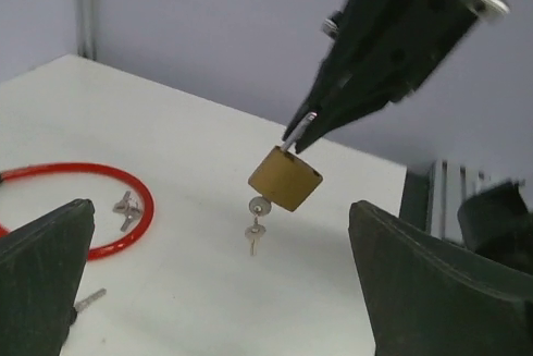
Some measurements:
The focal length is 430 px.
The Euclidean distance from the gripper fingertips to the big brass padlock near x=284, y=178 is 120 millimeters.
